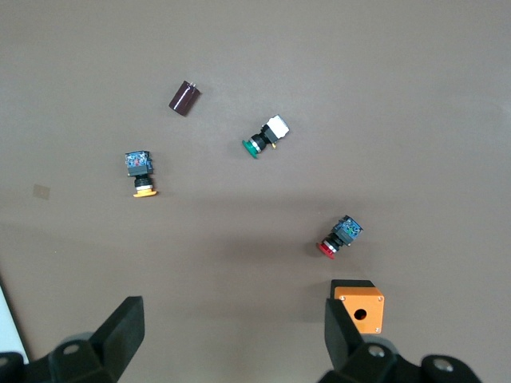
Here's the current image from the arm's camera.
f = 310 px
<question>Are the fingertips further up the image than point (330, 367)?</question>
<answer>yes</answer>
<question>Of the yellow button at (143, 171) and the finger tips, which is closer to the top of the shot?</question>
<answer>the yellow button at (143, 171)</answer>
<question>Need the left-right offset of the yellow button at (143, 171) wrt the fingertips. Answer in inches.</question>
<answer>left 7.1</answer>
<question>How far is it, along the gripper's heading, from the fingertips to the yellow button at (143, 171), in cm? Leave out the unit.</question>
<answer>37.3</answer>
